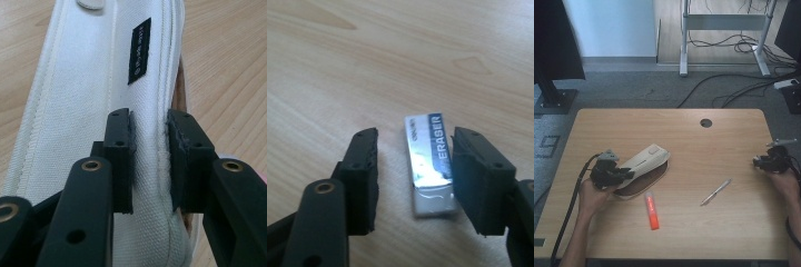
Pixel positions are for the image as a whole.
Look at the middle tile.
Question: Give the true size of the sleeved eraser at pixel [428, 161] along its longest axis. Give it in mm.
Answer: It measures roughly 43 mm.

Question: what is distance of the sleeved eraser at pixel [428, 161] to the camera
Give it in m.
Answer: The depth is 0.092 m.

